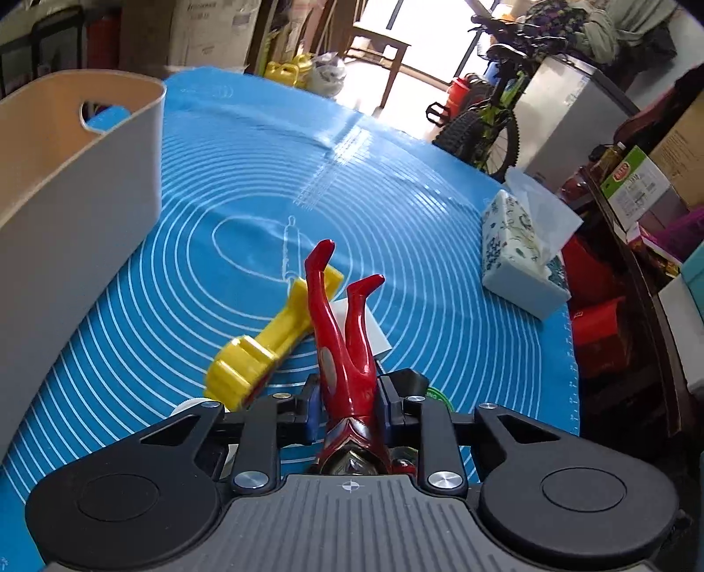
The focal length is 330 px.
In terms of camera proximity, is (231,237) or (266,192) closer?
(231,237)

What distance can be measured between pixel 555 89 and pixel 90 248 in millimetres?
1680

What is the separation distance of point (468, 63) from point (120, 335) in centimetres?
318.1

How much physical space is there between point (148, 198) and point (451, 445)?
0.786 feet

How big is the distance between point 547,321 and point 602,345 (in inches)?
19.41

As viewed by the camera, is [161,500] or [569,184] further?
[569,184]

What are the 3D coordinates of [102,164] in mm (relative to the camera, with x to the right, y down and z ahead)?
(-132, -78, 126)

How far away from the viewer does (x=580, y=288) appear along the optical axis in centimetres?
81.5

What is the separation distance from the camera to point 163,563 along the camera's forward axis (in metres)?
0.033

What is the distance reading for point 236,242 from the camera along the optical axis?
0.253 meters

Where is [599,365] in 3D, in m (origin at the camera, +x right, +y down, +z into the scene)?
(0.621, 0.137, 0.642)

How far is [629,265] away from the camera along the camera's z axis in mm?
597

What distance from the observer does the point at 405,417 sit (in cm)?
9.6

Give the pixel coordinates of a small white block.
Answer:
(378, 339)

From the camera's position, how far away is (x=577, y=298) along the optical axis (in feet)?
2.687

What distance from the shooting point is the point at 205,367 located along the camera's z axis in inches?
7.64

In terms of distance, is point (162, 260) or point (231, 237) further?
point (231, 237)

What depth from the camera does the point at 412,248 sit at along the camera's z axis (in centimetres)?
31.3
